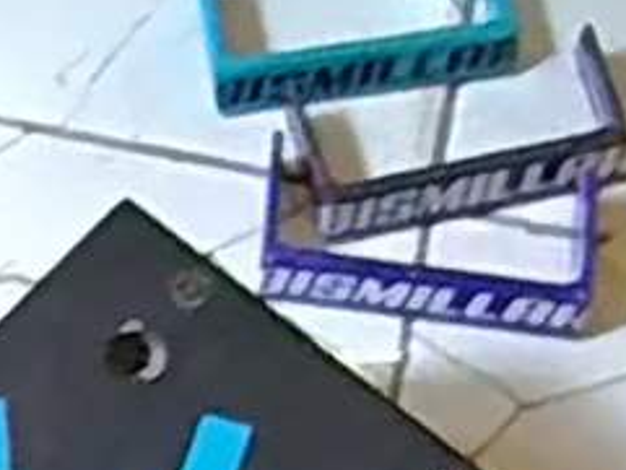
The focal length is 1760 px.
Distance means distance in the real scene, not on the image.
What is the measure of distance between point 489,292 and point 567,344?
0.03 meters

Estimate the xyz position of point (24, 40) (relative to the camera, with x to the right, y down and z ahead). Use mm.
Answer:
(-101, -69, 615)

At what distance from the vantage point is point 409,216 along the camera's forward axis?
0.58 meters

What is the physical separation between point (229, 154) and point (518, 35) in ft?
0.35

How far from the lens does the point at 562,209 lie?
0.59 meters

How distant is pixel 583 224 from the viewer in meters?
0.59

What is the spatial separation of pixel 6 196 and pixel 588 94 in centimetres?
19.8

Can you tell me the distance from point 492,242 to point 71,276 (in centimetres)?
20.1

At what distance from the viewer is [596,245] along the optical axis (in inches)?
22.90

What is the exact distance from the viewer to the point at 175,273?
0.43 metres

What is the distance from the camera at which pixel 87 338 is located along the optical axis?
1.384ft

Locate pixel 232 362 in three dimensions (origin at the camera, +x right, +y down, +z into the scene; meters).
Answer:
(-0.019, 0.030, 0.416)

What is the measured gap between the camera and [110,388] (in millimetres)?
416

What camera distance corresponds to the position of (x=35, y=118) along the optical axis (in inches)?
23.78

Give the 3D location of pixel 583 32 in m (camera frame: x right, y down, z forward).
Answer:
(0.092, -0.069, 0.615)

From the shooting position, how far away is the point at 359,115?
0.61 meters
